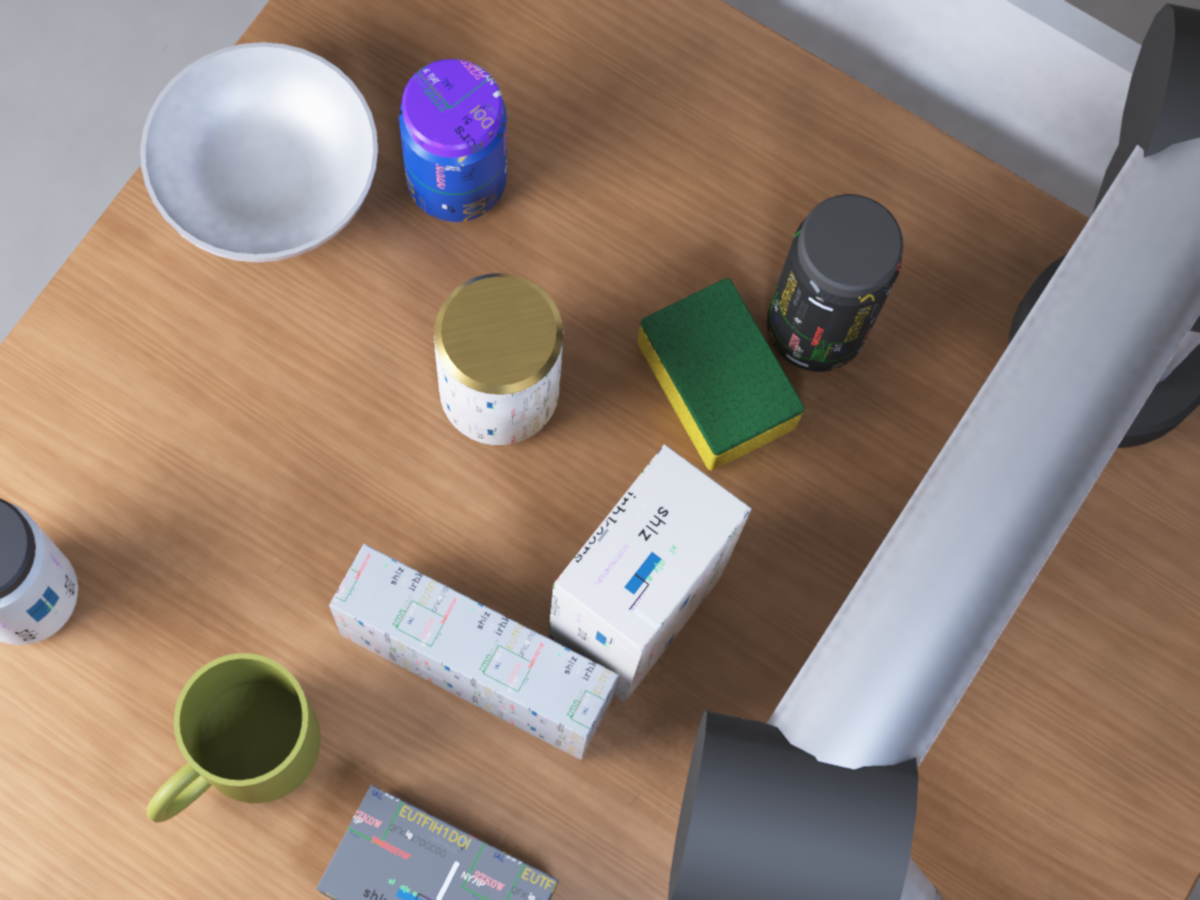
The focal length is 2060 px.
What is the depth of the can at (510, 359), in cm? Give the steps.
Actual size ~ 7.1 cm
Edge pixels: (436, 359), (561, 359)
Size in pixels = 561 - 436 = 125 px
Distance = focal length * actual size / size in pixels = 2060 * 7.1 / 125 = 117.0 cm
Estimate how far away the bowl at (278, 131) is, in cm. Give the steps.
Actual size ~ 14.3 cm
Edge pixels: (179, 232), (340, 70)
Size in pixels = sqrt((340 - 179)**2 + (232 - 70)**2) = 228 px
Distance = focal length * actual size / size in pixels = 2060 * 14.3 / 228 = 129.2 cm
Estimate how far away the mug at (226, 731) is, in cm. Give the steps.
Actual size ~ 8.1 cm
Edge pixels: (213, 660), (239, 800)
Size in pixels = sqrt((239 - 213)**2 + (800 - 660)**2) = 142 px
Distance = focal length * actual size / size in pixels = 2060 * 8.1 / 142 = 117.5 cm
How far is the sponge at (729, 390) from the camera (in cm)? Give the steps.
Actual size ~ 10.2 cm
Edge pixels: (679, 300), (760, 446)
Size in pixels = sqrt((760 - 679)**2 + (446 - 300)**2) = 167 px
Distance = focal length * actual size / size in pixels = 2060 * 10.2 / 167 = 125.8 cm
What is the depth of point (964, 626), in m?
1.01
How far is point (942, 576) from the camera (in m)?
1.01
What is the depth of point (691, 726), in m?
1.23
